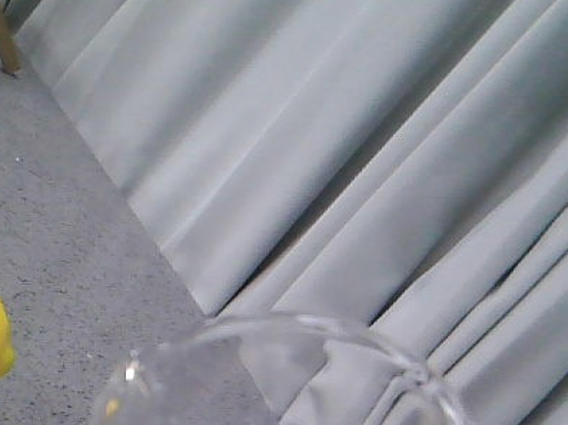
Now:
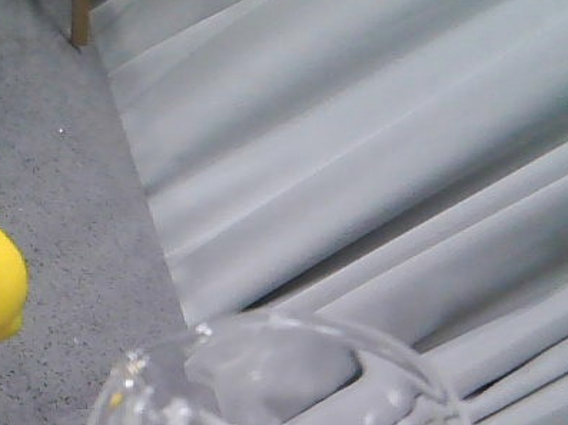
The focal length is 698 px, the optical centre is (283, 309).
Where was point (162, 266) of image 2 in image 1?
[160, 260]
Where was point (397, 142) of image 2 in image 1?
[346, 60]
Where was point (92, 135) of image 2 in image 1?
[51, 154]
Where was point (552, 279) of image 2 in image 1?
[543, 146]
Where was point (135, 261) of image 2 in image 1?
[130, 262]
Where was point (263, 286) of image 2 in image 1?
[262, 247]
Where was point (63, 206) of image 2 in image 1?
[41, 231]
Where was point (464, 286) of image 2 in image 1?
[456, 182]
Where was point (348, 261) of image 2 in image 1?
[336, 195]
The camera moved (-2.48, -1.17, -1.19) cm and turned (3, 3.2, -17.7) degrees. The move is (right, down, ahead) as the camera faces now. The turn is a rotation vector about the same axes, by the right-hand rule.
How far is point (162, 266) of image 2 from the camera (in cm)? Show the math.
In image 1: (160, 260)
Lens distortion: small
Without the rotation = (160, 260) rotated by (-3, -3.2, 17.7) degrees = (136, 254)
Shift in x = 136 - 162 = -26 px
Pixels from centre = 136 - 283 = -147 px
Depth = (focal length · move right - pixels from centre · move ahead) / shift = (698 · (-2.48) - (-147) · (-1.19)) / (-26) = (-1731.04 - 174.93) / (-26) = -1905.97 / (-26) = 73.3 cm
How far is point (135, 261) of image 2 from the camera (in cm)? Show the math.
In image 1: (130, 262)
Lens distortion: small
Without the rotation = (130, 262) rotated by (-3, -3.2, 17.7) degrees = (106, 247)
Shift in x = 106 - 135 = -29 px
Pixels from centre = 106 - 283 = -177 px
Depth = (focal length · move right - pixels from centre · move ahead) / shift = (698 · (-2.48) - (-177) · (-1.19)) / (-29) = (-1731.04 - 210.63) / (-29) = -1941.67 / (-29) = 67.0 cm
